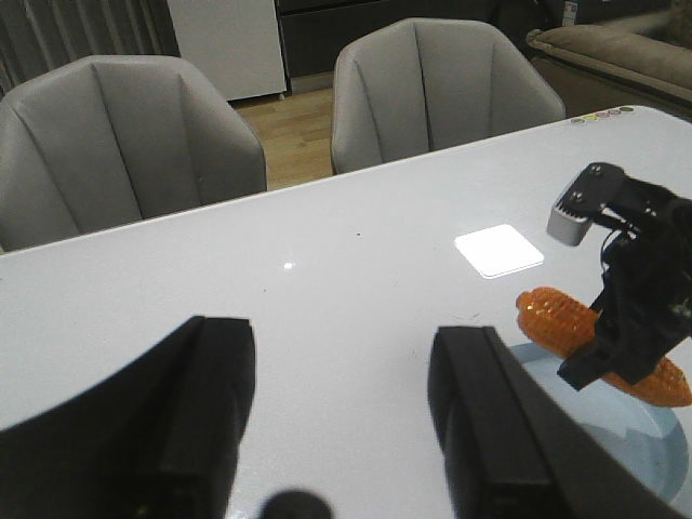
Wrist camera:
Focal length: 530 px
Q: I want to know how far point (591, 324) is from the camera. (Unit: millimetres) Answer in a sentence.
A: Along the camera's viewing axis, point (591, 324) is 405 millimetres out.
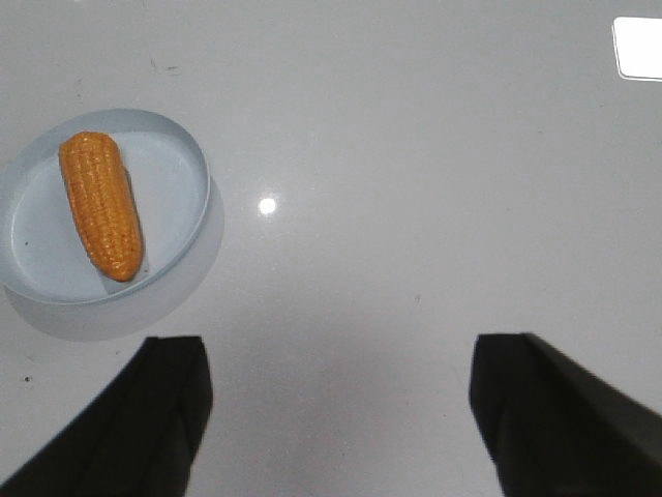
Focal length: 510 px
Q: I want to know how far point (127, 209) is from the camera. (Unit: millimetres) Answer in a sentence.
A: Along the camera's viewing axis, point (127, 209) is 396 millimetres out.
